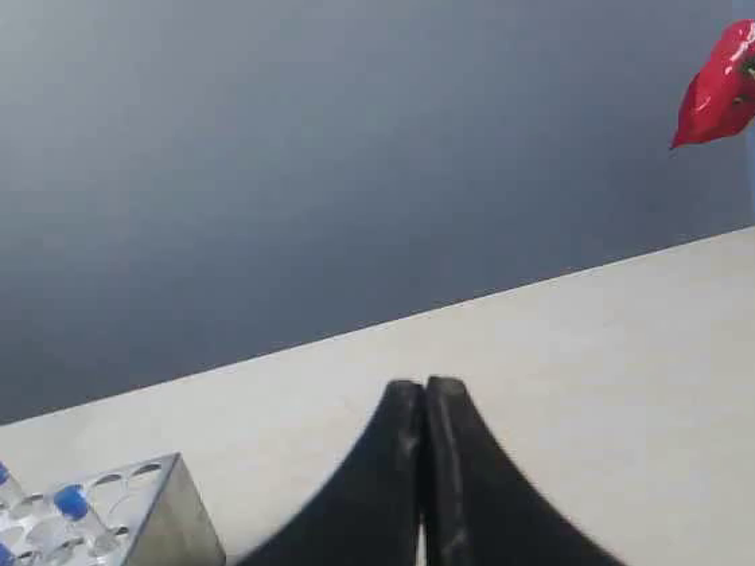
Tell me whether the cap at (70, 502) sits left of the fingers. Yes.
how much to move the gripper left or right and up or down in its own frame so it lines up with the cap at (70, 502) Left: 187 millimetres; down: 178 millimetres.
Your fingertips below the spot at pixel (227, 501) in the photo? No.
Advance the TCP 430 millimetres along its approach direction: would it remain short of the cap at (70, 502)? No.
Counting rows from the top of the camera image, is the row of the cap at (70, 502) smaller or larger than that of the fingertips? Larger.
